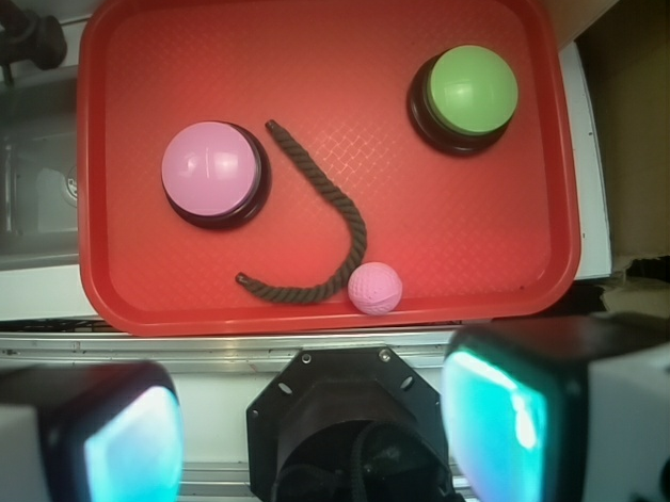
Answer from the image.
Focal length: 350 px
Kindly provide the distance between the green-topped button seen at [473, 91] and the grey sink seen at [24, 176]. approx. 38.7 centimetres
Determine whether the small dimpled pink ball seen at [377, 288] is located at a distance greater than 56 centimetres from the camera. no
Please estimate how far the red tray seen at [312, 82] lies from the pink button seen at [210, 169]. approx. 11.9 centimetres
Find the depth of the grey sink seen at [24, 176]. approx. 28.2 centimetres
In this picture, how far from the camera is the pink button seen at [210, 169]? approx. 25.2 centimetres
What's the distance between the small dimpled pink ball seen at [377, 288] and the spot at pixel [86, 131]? approx. 27.1 centimetres
